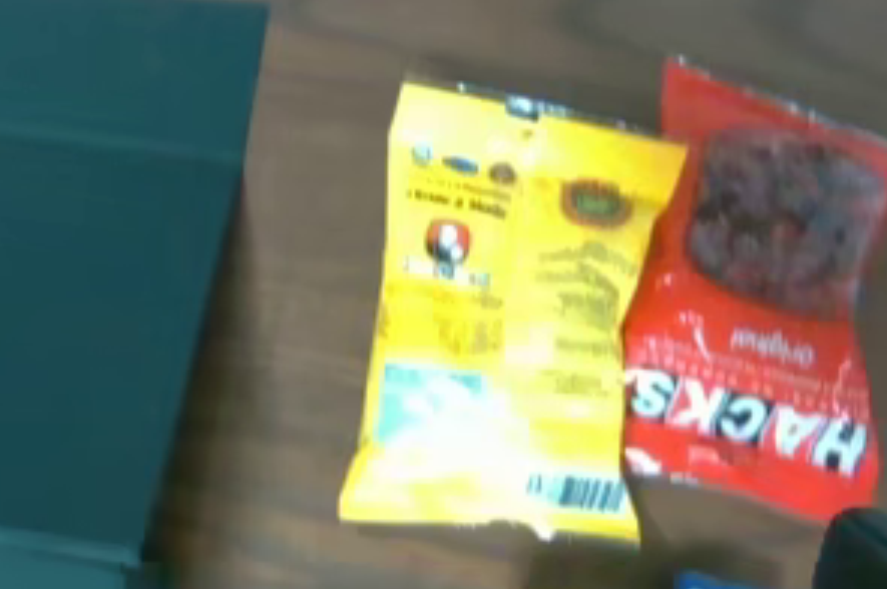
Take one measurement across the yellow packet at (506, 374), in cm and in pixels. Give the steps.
Real size ~ 16.2 cm
Edges: (488, 522), (540, 105)
Size in pixels = sqrt((540 - 488)**2 + (522 - 105)**2) = 420 px
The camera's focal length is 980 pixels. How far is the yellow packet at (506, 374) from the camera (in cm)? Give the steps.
Distance from the camera = focal length * real size / size in pixels = 980 * 16.2 / 420 = 37.8 cm
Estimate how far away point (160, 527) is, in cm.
37.8
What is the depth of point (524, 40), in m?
0.442
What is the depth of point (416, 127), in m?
0.386
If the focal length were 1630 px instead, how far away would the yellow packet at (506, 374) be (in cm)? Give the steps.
Distance from the camera = focal length * real size / size in pixels = 1630 * 16.2 / 420 = 62.9 cm
